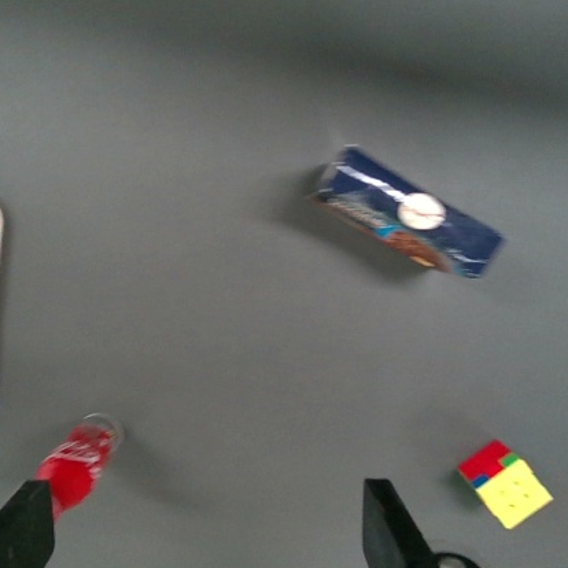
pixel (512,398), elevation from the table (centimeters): 0.0
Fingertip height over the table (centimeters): 42.3
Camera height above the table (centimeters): 57.0
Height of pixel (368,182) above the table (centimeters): 12.6
